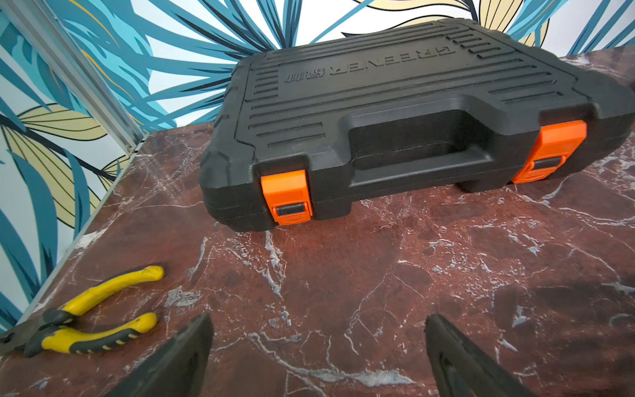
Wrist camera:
What's the approach-axis offset to the tool case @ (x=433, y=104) from the fingertips in metres?

0.150 m.

Is the tool case located at the right of the gripper, in this picture? Answer yes or no.

Yes.

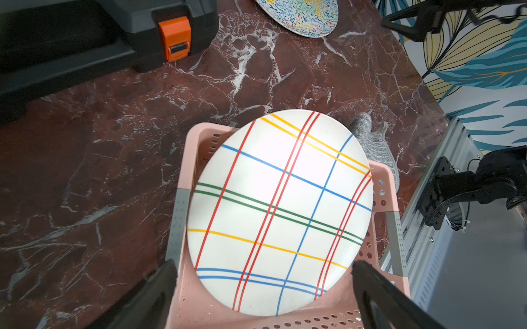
What's the approach-axis offset to the plate @ (x=277, y=225) from the fingertips in metres?

0.115 m.

Is the plate @ (x=277, y=225) located at the right of the gripper, in this picture? Answer yes or no.

Yes.

